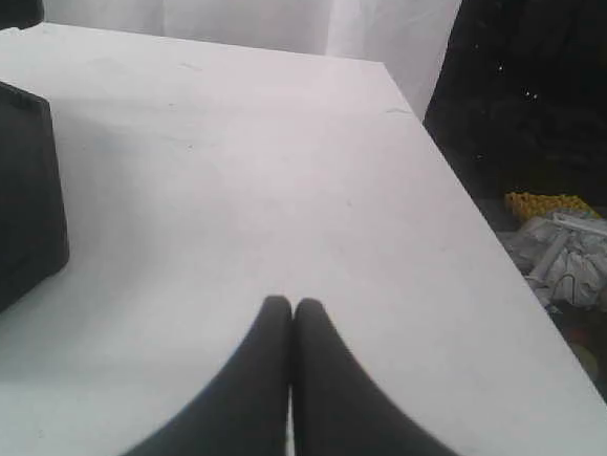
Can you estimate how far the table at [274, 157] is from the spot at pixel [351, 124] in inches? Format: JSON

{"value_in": 4.5}

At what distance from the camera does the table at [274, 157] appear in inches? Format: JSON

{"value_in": 18.6}

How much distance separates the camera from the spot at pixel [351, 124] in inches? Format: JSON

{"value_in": 21.4}

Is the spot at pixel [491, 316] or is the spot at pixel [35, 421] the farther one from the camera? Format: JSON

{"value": "spot at pixel [491, 316]"}

